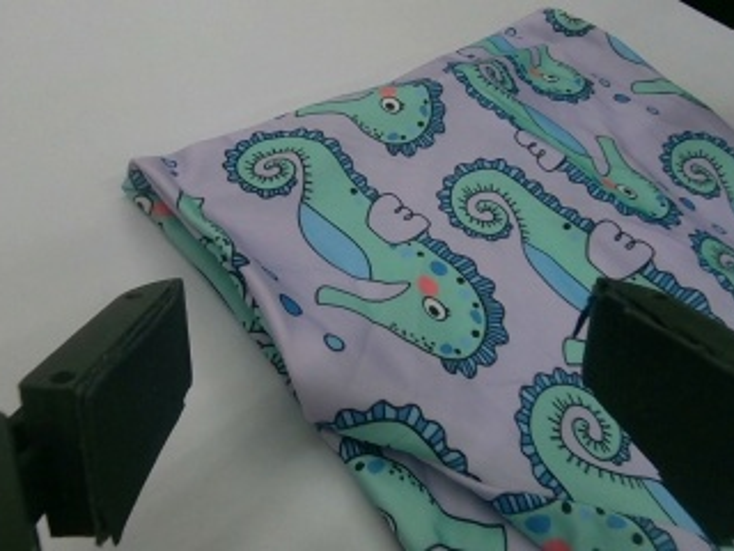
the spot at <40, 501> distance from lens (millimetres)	59
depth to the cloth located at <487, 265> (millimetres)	182
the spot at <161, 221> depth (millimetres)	168
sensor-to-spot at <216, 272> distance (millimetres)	158
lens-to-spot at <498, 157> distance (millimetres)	211
